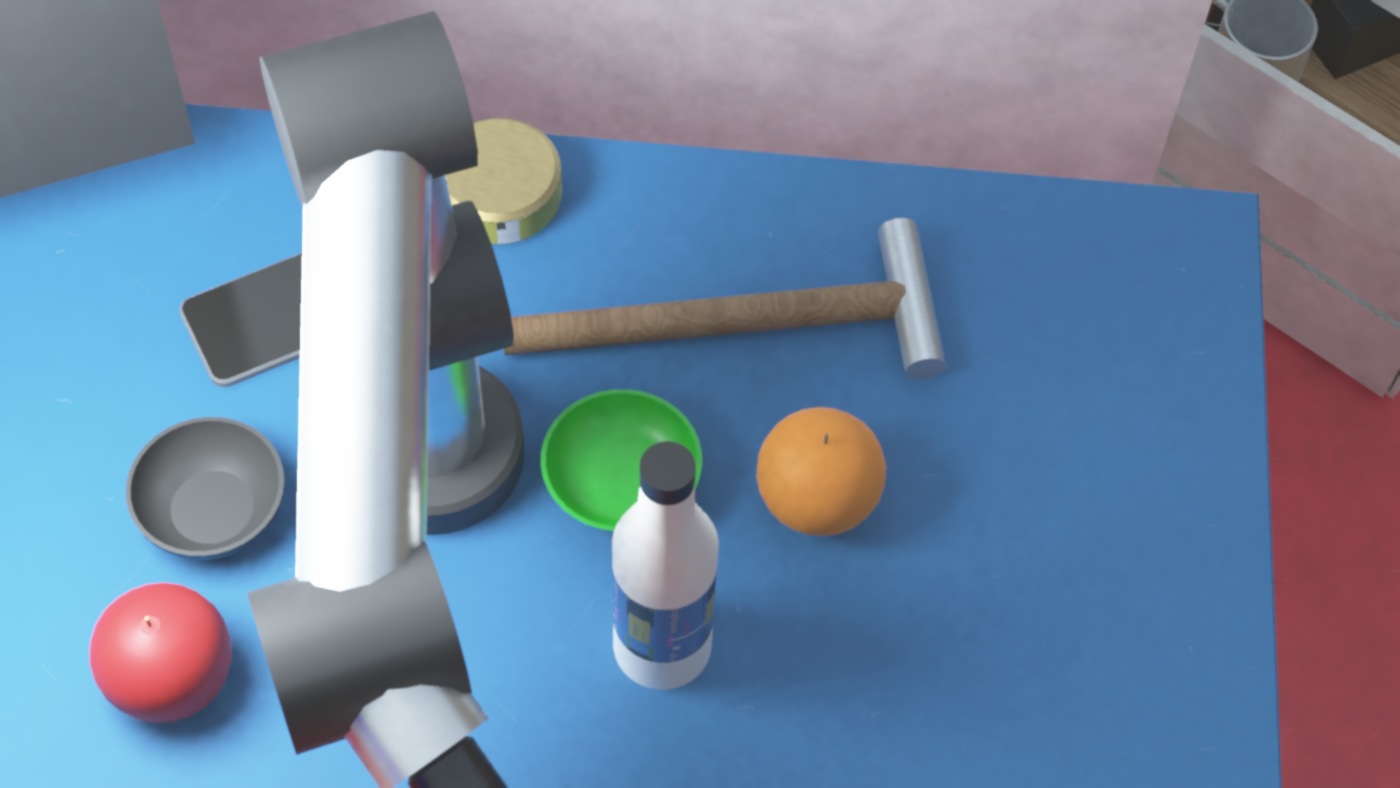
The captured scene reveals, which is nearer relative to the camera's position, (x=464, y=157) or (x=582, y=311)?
(x=464, y=157)

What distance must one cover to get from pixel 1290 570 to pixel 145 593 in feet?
4.799

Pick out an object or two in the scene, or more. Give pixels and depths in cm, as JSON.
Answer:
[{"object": "bottle", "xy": [664, 574], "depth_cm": 133.0}]

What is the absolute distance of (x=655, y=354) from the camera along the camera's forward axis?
1.577 metres

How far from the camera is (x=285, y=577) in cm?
149.0

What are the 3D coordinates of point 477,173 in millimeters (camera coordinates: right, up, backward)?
(-149, 147, -1603)

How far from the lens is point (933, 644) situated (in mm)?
1478

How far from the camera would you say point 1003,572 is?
4.934 feet

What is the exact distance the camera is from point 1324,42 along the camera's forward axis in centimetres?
232.5

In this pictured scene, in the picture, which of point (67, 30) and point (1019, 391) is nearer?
point (67, 30)

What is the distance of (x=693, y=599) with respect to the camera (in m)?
1.359

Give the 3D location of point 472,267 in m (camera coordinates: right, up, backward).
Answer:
(-0.126, 0.070, -1.332)

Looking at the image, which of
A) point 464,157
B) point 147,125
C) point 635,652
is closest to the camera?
point 464,157

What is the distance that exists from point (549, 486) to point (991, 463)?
285mm

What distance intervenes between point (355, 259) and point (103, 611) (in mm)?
359

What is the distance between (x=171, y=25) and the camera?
6.894 ft

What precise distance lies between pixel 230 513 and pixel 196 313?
14.9 centimetres

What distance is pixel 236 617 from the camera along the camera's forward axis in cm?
147.5
